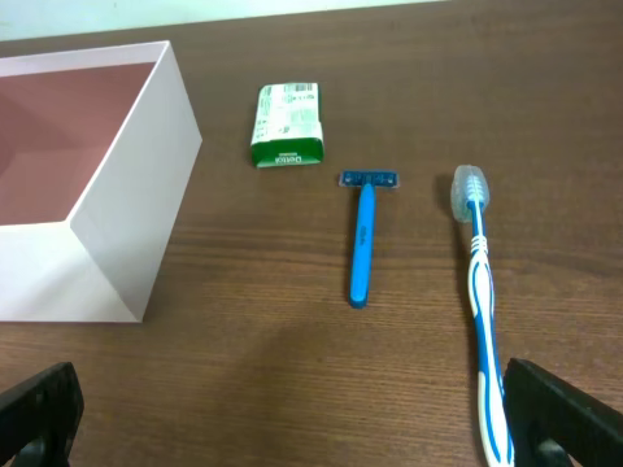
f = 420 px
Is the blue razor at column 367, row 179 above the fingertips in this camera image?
Yep.
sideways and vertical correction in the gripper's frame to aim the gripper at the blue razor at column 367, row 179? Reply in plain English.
The alignment correction needed for the blue razor at column 367, row 179 in gripper coordinates is 0.062 meters to the right and 0.023 meters down.
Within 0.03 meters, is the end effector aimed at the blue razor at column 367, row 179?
nope
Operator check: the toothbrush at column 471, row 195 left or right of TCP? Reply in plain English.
Looks like right.
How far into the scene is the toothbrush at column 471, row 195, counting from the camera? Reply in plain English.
Its depth is about 0.268 meters.
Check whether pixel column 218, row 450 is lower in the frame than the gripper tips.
Yep.
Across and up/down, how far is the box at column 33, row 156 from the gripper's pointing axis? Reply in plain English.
The alignment correction needed for the box at column 33, row 156 in the end effector's frame is 0.244 meters to the left and 0.031 meters down.
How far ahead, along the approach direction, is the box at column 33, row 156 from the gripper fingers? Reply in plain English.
0.327 meters from the fingertips.
